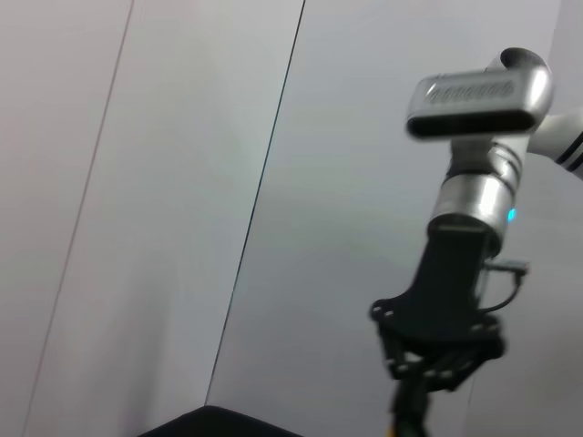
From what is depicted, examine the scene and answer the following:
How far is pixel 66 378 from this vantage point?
60.2 cm

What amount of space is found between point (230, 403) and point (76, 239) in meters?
0.441

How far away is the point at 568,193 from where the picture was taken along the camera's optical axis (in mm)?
797

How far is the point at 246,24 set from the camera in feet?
2.367

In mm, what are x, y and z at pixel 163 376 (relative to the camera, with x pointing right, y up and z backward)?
(-169, -216, -775)

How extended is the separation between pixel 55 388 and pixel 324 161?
0.474m

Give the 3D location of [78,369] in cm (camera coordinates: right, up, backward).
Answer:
(-22.7, -16.3, -61.6)

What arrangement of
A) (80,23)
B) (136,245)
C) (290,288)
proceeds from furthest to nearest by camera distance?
(290,288) > (136,245) > (80,23)

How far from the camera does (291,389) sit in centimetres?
85.6

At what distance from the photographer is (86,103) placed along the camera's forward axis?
1.688 feet

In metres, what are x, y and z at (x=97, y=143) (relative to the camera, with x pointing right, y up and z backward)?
(-0.184, 0.076, -0.545)

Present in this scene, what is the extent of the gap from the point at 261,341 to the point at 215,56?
437 mm

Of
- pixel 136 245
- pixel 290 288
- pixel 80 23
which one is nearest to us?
pixel 80 23

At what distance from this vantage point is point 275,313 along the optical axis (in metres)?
0.862

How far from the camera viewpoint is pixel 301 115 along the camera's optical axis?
84.9 cm

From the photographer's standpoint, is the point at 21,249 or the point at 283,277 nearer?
the point at 21,249

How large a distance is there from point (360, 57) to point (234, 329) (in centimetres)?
46.0

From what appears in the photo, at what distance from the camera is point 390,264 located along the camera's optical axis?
0.815 metres

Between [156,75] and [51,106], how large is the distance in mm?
141

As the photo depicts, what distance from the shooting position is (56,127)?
0.490 metres

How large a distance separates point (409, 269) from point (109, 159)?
45.2 cm

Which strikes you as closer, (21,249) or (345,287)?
(21,249)

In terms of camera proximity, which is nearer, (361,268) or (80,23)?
(80,23)
